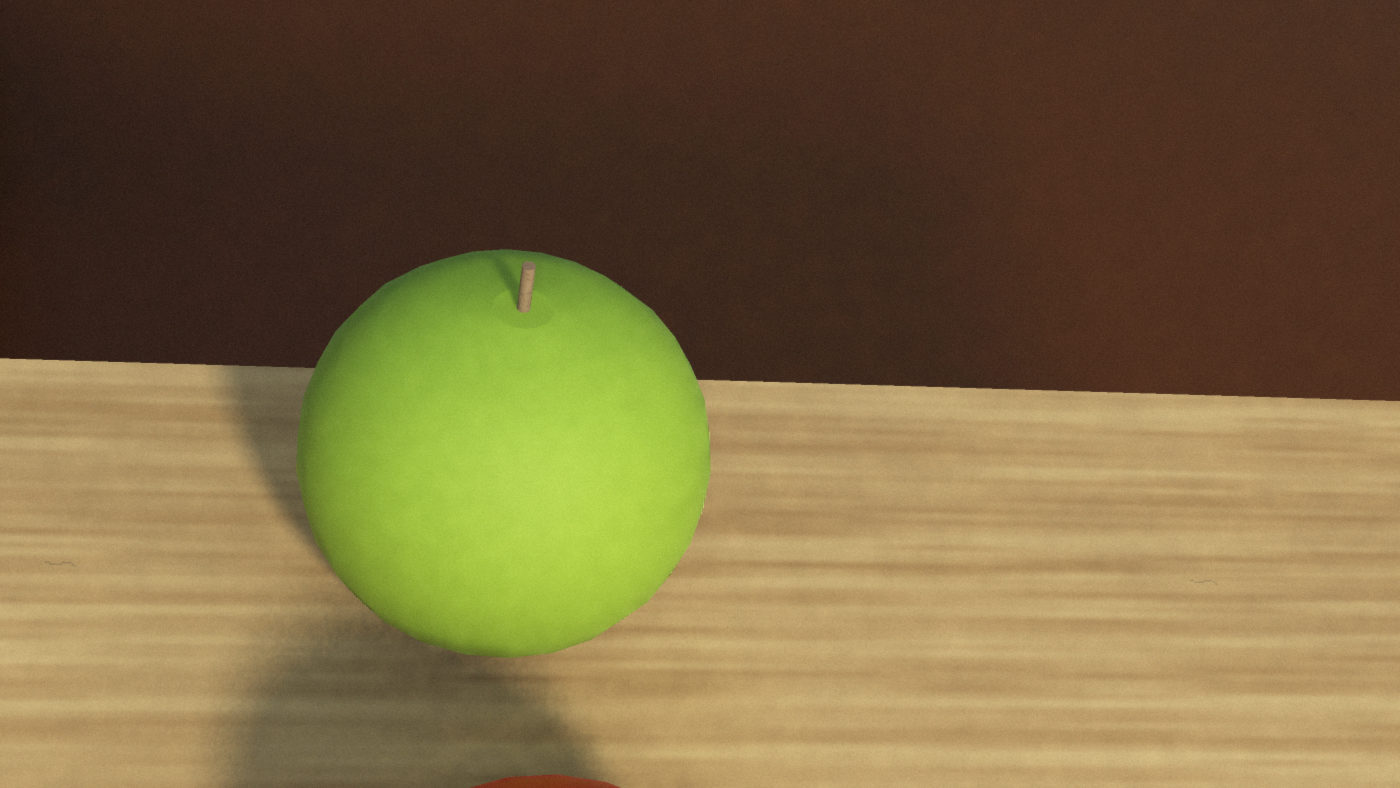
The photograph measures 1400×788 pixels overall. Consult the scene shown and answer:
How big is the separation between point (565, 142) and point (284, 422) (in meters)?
1.380

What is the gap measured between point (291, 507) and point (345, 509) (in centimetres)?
6.3

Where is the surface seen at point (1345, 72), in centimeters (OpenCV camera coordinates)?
(56.0, -27.9, 213.6)

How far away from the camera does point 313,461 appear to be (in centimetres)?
45.7

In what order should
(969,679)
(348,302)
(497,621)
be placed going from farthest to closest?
(348,302)
(969,679)
(497,621)

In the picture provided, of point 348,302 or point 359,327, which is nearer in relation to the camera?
point 359,327

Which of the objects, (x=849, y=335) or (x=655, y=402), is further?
(x=849, y=335)

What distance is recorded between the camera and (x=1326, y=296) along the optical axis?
1.890 meters

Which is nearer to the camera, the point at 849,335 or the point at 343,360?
the point at 343,360

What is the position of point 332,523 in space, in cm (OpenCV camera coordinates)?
(-6.8, 2.4, 45.5)

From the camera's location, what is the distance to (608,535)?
0.448m

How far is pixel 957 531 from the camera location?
0.534 m

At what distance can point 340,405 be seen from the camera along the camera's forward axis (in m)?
0.451

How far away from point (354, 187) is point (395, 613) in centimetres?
138.3

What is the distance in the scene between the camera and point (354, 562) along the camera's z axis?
45.5 cm

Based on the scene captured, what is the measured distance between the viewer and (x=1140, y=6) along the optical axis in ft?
7.110

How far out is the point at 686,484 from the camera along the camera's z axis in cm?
46.1

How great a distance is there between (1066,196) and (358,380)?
1.536 meters

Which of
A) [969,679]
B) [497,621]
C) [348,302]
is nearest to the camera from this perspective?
[497,621]

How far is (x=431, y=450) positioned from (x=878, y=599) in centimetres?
11.8

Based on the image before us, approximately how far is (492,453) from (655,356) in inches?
1.56

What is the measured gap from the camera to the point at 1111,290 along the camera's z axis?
1856mm

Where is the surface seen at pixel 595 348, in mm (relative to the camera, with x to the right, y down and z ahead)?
(-19, -8, 451)
